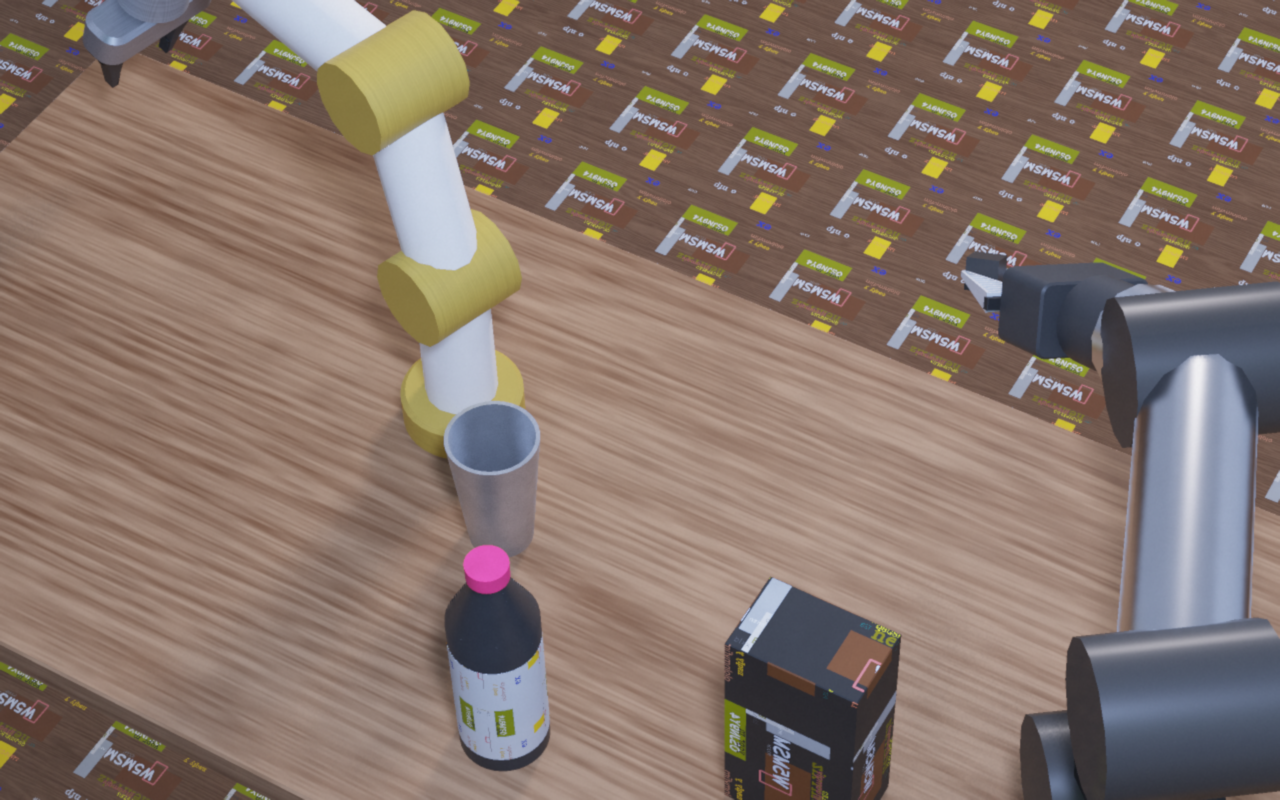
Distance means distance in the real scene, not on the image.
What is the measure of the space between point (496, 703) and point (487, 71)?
2.033 meters

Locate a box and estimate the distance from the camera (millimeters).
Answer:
(808, 700), 1754 millimeters

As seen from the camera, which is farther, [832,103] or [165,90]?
[832,103]

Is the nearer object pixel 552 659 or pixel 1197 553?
pixel 1197 553

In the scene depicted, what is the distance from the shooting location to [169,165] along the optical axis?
2.317m

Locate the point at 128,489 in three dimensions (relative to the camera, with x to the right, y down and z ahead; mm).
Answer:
(-392, 69, 2088)

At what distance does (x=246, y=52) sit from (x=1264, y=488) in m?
1.526

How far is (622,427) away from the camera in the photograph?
2117 mm

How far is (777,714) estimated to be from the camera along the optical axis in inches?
70.30

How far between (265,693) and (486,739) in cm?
18.2

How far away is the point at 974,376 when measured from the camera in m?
3.387

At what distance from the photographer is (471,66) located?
3.777 metres

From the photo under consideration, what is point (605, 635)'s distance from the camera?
198.9 cm

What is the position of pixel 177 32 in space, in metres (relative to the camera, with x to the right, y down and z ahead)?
(-0.384, -0.305, 2.263)

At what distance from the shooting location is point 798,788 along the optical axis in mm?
1837

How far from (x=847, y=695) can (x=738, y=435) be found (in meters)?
0.415

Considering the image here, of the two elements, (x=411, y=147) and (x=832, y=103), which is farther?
(x=832, y=103)

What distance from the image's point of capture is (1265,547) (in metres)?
2.027
